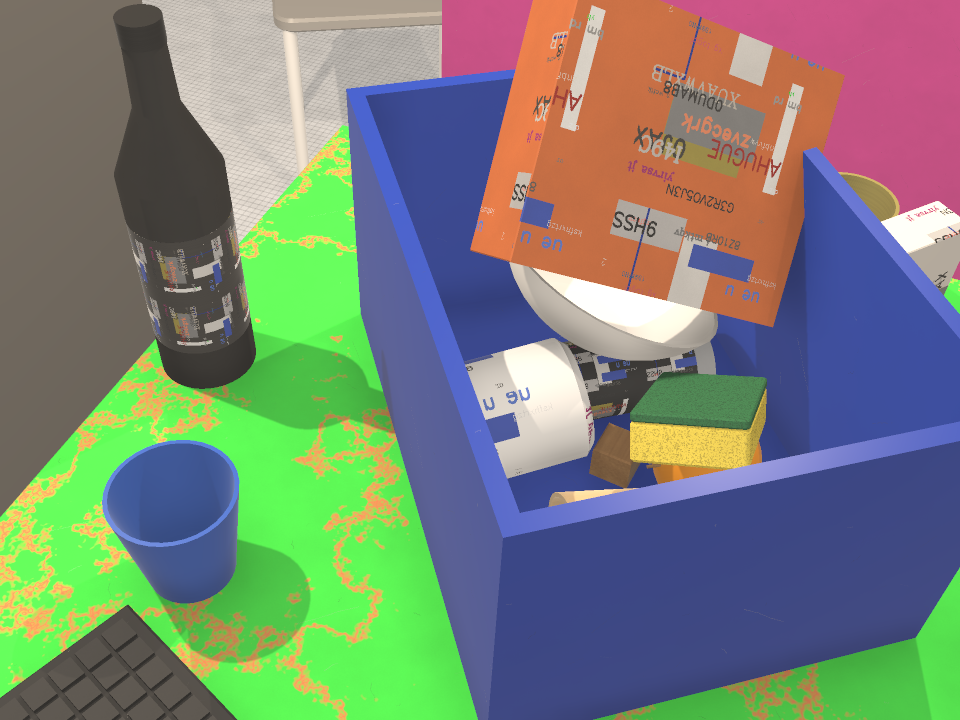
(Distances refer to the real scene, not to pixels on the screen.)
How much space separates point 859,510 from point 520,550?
194 mm

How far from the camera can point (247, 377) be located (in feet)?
2.83

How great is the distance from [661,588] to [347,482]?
29.6 cm

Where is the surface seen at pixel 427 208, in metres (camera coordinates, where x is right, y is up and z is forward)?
(-0.042, 0.120, 0.844)

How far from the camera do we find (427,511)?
726 millimetres

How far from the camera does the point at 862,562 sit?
61.4 cm

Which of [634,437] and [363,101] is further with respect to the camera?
[363,101]

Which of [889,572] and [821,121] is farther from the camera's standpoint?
[821,121]

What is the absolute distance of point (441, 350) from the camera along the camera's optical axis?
1.905 ft

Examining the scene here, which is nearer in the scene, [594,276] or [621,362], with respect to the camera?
[594,276]

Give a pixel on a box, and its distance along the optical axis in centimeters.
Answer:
[655,155], 67.9 centimeters

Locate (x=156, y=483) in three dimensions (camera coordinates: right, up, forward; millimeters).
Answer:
(-217, -83, 716)

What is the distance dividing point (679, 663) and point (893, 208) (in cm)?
44.6

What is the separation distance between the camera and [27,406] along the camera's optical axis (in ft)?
3.73

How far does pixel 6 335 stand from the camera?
42.16 inches

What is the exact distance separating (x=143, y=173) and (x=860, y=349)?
1.608ft

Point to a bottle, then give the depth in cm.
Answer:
[179,217], 73.2 cm

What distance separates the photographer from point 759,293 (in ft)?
2.42

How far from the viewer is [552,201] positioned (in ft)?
2.15
